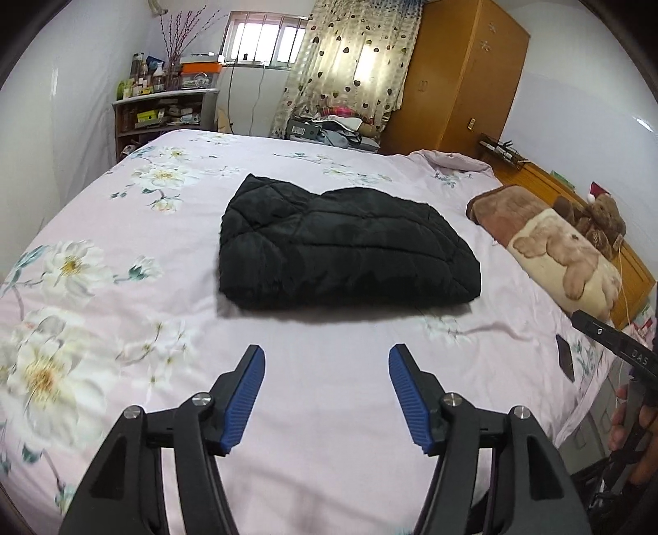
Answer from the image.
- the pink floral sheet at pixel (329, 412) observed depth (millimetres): 270
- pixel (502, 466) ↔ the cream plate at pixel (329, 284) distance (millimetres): not in the image
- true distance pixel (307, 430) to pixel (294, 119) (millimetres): 1936
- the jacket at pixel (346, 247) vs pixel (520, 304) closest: jacket at pixel (346, 247)
